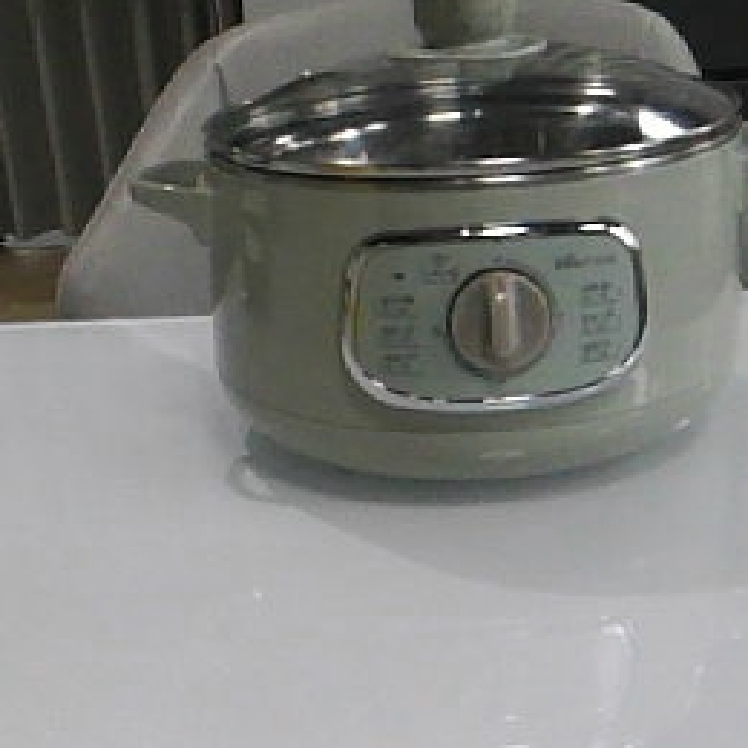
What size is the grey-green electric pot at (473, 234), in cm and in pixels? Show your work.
True size ≈ 25.2 cm
Opposite edges: (210, 123), (724, 375)
Apparent size = √((724 − 210)² + (375 − 123)²) = 572 px
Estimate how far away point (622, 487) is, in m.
0.607
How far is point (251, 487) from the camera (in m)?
0.629
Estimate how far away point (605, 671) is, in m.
0.471
